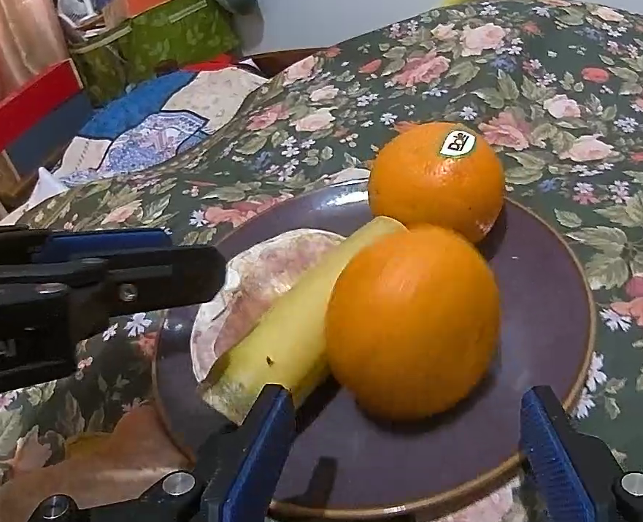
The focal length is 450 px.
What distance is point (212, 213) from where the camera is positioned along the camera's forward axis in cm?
30.0

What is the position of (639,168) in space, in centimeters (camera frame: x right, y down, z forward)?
(19.9, -6.3, 23.2)

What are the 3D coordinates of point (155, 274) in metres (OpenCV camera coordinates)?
(-0.048, 0.003, 0.123)

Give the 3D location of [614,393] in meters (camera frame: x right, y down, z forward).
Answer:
(0.107, 0.049, 0.136)

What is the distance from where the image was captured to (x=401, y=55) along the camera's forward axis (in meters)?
0.47

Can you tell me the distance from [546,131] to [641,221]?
15.4cm

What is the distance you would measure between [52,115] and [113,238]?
1.02m

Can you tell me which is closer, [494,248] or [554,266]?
[554,266]

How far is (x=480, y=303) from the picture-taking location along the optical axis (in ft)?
0.44

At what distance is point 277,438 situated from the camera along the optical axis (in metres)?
0.10

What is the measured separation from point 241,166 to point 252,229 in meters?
0.17

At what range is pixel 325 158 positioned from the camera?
1.195ft

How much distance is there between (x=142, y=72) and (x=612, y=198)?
1.50 meters

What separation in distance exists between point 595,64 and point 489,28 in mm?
123

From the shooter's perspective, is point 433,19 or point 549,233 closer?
point 549,233

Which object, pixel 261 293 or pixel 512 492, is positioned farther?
pixel 261 293

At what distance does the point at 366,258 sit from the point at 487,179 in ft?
0.27

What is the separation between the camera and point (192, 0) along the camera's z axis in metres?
1.36

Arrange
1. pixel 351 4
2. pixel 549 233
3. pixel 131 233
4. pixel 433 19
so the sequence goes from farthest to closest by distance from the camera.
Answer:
pixel 351 4, pixel 433 19, pixel 549 233, pixel 131 233

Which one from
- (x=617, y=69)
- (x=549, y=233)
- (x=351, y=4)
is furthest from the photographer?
(x=351, y=4)

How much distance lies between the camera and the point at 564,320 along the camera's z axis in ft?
0.51

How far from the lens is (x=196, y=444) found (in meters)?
0.15

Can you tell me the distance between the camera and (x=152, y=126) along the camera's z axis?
34.28 inches
